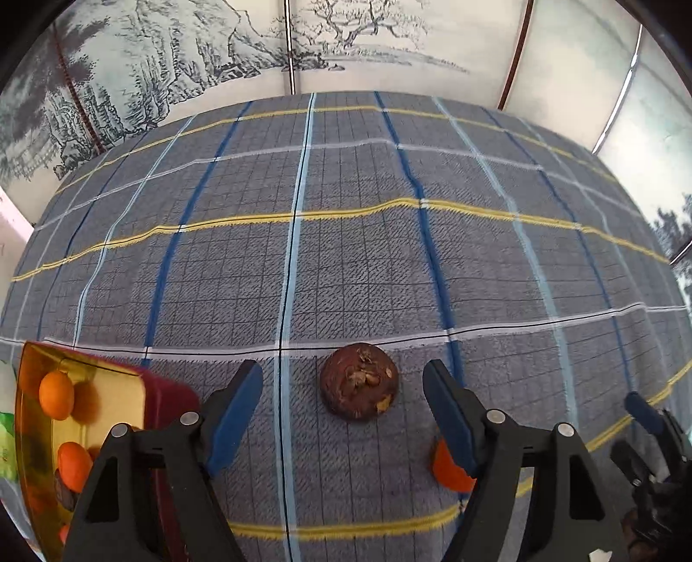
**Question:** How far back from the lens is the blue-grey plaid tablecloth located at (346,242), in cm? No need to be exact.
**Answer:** around 19 cm

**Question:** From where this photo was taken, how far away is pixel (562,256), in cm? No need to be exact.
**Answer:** around 20 cm

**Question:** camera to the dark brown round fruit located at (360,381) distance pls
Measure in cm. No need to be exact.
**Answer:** around 12 cm

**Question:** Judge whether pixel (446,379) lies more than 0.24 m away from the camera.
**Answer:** no

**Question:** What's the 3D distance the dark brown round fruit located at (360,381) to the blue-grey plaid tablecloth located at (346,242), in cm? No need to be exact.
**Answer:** around 10 cm

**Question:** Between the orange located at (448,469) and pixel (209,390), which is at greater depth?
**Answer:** pixel (209,390)

